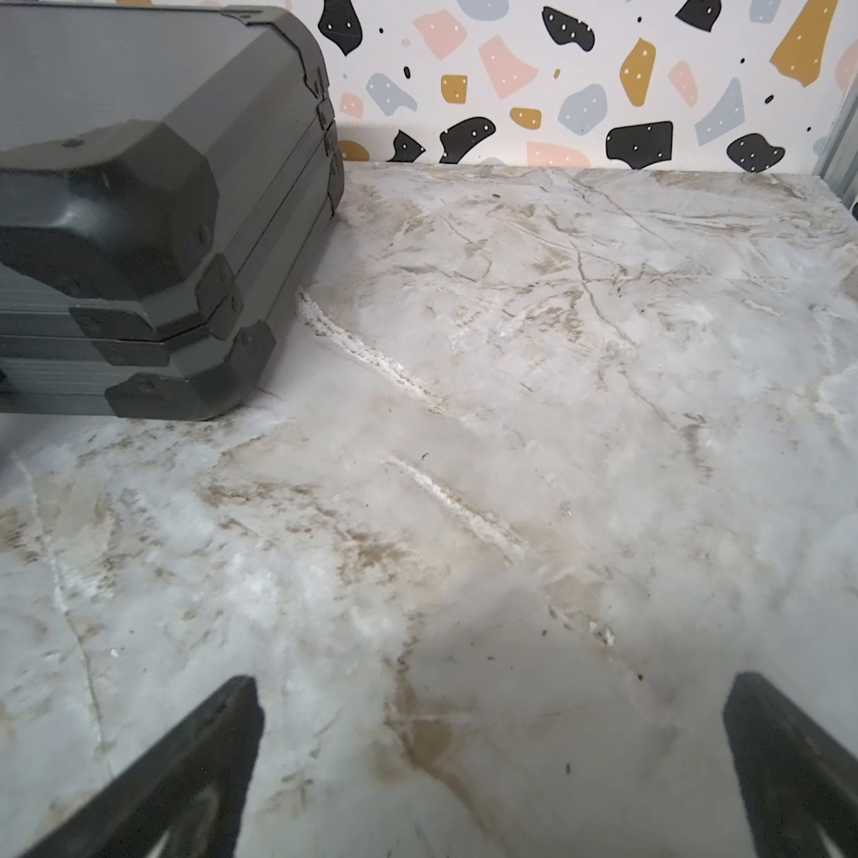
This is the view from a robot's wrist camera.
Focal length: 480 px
required lateral move for the case located at (42,148) = left
the case located at (42,148) vert. offset from the gripper axis, wrist cam (centimeters) = 9.3 up
forward reach from fingertips to the case located at (42,148) (centimeters) = 10.9
